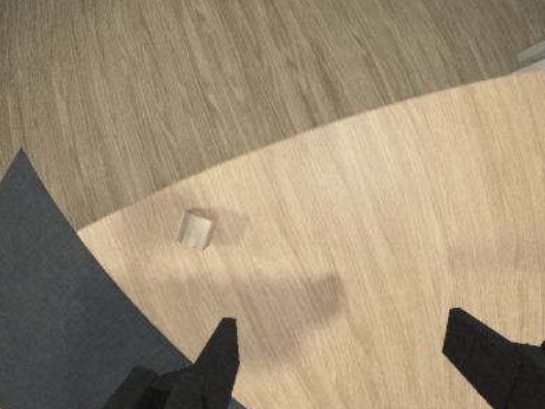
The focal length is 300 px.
| the spot at column 333, row 49 distance to camera | 105.4 centimeters |
| the spot at column 513, row 178 distance to camera | 23.8 centimeters |
| the spot at column 526, row 200 distance to camera | 23.9 centimeters |
| the block at pixel column 196, row 229 distance to camera | 22.2 centimeters |
| the spot at column 416, row 140 distance to camera | 23.9 centimeters |
| the spot at column 303, row 198 distance to camera | 24.4 centimeters |
| depth at the spot at column 24, row 239 | 24.9 centimeters |
